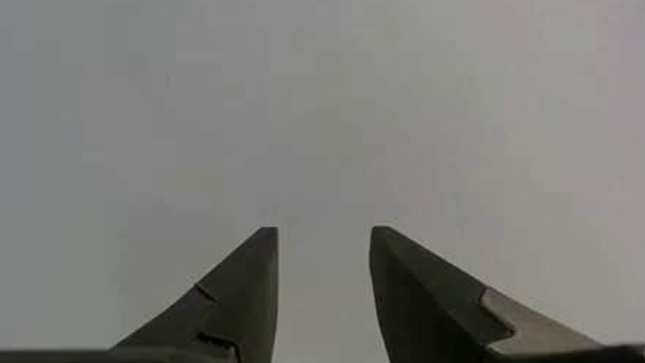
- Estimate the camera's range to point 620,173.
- 226mm
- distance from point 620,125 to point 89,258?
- 239mm
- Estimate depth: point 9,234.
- 177mm
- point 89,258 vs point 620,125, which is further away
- Point 620,125
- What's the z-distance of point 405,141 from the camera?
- 207mm
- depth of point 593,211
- 223mm
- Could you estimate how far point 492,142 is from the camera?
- 214mm
